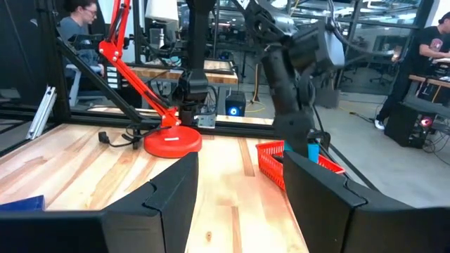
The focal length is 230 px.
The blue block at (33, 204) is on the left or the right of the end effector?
Left.
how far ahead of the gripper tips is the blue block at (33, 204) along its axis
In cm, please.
18.0 cm.
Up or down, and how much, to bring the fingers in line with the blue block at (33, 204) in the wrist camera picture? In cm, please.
Down 17.5 cm.
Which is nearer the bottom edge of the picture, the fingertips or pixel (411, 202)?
Pixel (411, 202).
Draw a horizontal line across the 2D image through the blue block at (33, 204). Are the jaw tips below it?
No.
